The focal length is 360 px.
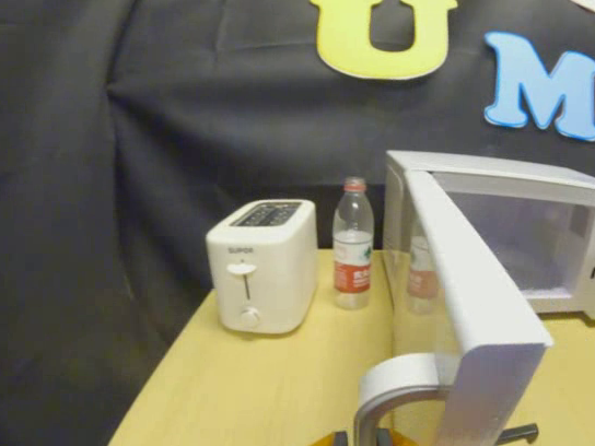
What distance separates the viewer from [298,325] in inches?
20.16

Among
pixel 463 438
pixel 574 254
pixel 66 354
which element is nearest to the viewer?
pixel 463 438

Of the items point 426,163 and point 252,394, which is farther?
point 426,163

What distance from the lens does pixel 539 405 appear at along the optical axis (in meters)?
0.293

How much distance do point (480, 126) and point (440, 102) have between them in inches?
4.81

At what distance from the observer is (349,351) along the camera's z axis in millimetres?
458

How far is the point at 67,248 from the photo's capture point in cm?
64.5

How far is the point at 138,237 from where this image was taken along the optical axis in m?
0.849

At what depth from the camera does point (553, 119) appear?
73.0cm

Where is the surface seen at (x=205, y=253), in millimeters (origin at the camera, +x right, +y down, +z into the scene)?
(-233, 78, 856)

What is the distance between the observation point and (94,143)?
712 mm

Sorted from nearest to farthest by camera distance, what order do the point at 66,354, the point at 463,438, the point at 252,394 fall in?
1. the point at 463,438
2. the point at 252,394
3. the point at 66,354

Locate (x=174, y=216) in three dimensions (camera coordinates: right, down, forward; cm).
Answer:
(-30.4, -2.7, 83.2)

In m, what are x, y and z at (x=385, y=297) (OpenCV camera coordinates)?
(0.160, 0.154, 0.608)

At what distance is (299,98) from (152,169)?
386mm

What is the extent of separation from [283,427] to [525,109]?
0.956m

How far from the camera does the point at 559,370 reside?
0.348 meters

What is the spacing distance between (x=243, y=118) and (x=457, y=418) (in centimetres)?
77.8

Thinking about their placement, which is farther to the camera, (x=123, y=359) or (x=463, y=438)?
(x=123, y=359)

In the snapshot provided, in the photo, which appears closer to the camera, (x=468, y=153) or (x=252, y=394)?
(x=252, y=394)

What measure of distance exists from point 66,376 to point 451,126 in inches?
42.76

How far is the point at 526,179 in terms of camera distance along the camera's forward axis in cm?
40.7

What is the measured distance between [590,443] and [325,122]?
0.808 metres
